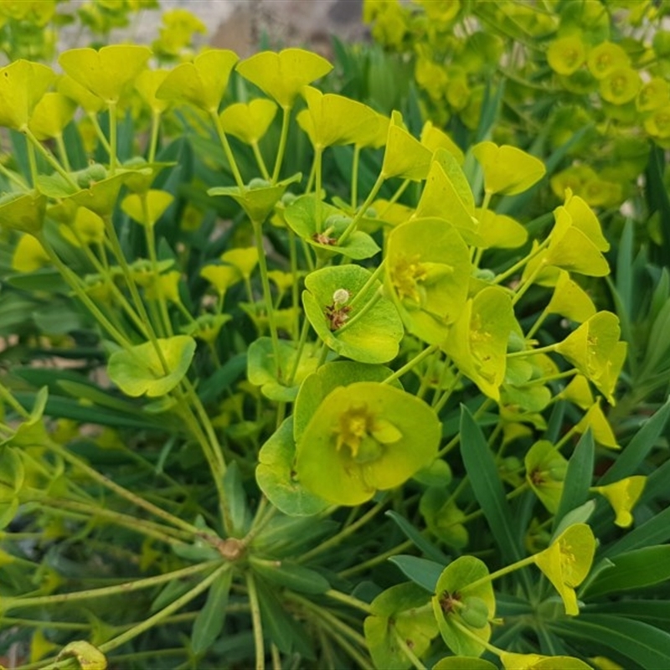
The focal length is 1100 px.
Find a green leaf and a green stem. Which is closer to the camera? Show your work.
Green leaf: at (487, 486), depth: about 26.2 cm
Green stem: at (268, 295), depth: about 22.9 cm
Depths: 22.9 < 26.2
Closer: green stem
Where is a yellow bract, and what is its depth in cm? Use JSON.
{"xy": [284, 73], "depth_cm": 22.7}
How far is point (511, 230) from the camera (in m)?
0.255
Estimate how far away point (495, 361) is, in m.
0.204
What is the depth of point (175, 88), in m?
0.228
